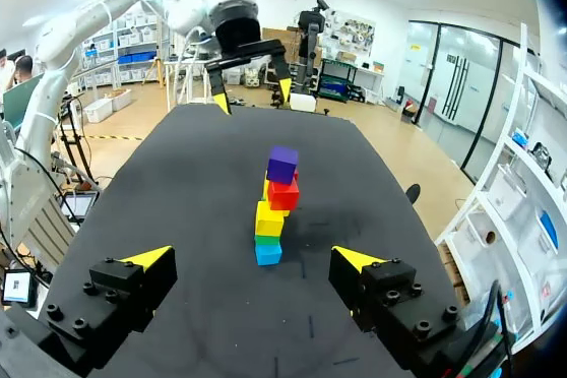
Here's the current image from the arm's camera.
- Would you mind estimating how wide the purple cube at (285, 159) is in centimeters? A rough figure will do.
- About 3 centimetres
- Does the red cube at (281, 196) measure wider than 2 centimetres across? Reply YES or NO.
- YES
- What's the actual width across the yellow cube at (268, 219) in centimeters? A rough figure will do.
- About 3 centimetres
